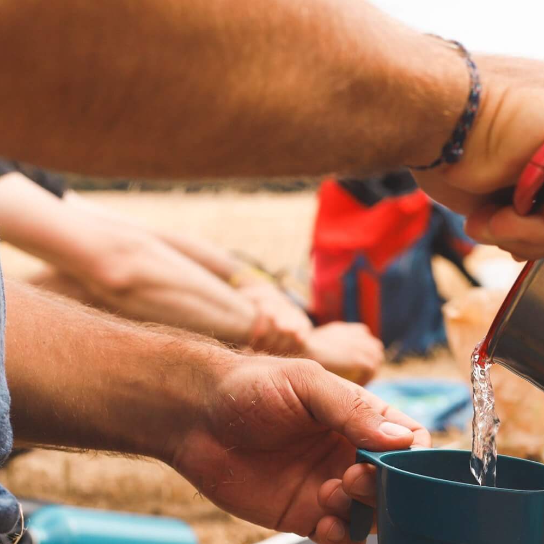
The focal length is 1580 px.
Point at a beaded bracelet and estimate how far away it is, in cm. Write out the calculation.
Position in the image: (465, 118)
Endpoints: (448, 163), (468, 52)
Apparent size = sqrt((468 - 448)^2 + (163 - 52)^2) = 113 px
Real size: about 5.4 cm
Distance = focal length * real size / apparent size = 1580 * 5.4 / 113 = 75.5 cm
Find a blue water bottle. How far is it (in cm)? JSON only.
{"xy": [115, 538], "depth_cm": 139.9}
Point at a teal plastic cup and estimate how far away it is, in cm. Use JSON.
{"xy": [464, 533], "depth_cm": 81.9}
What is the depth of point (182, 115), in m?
0.696
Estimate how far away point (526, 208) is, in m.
0.763
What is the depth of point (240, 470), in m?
0.900
